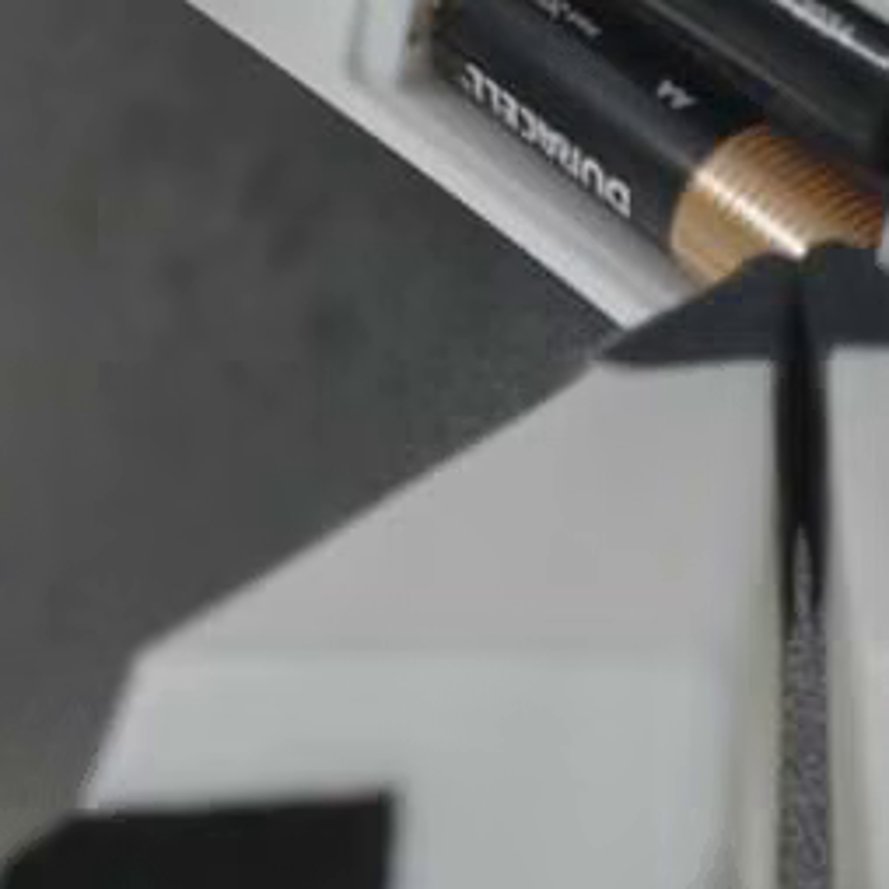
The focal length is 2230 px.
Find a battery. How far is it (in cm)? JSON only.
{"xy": [666, 145], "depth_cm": 17.3}
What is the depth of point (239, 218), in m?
0.247
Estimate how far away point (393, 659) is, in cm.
6.9
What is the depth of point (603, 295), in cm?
18.1
